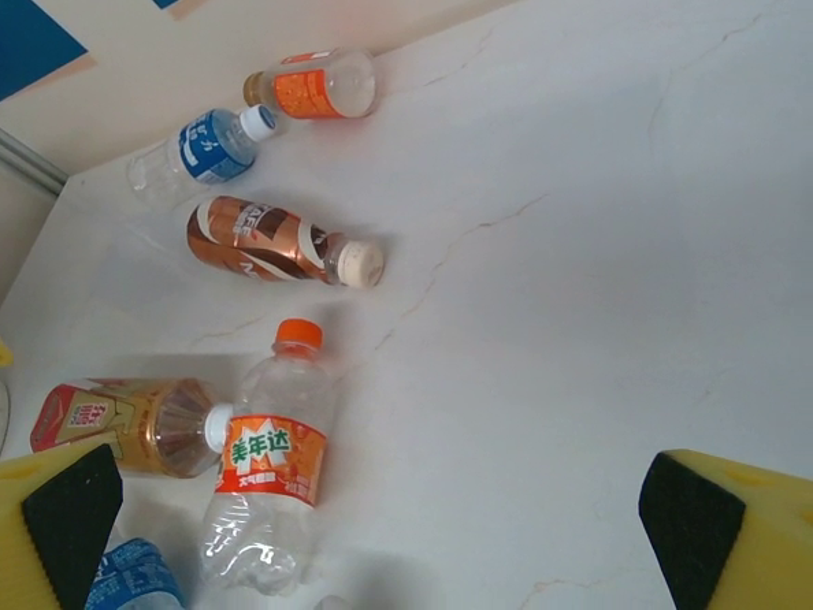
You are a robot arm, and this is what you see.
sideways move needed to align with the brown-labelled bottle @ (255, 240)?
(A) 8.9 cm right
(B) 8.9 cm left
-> (B) 8.9 cm left
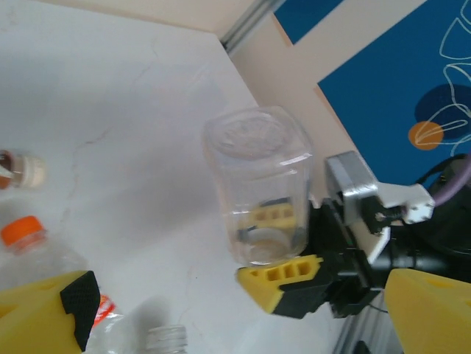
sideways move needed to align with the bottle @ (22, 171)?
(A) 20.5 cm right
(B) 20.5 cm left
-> (B) 20.5 cm left
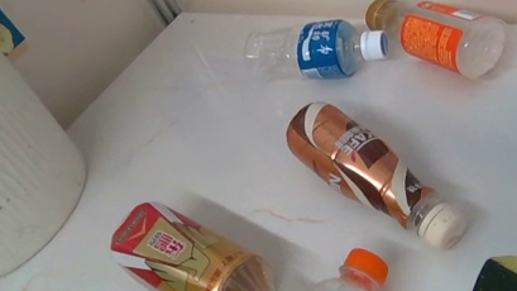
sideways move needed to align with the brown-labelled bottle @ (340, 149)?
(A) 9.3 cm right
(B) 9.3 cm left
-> (A) 9.3 cm right
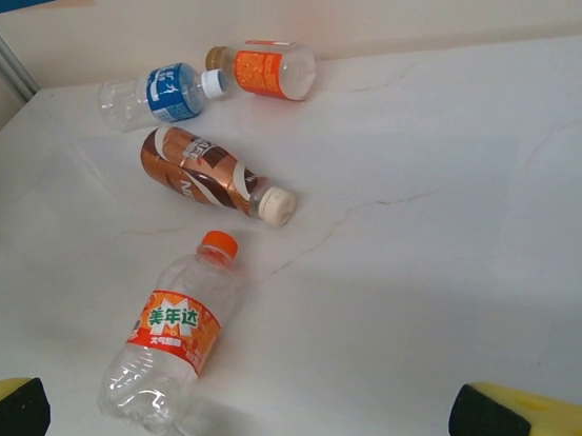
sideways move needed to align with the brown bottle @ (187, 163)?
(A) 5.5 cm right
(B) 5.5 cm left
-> (B) 5.5 cm left
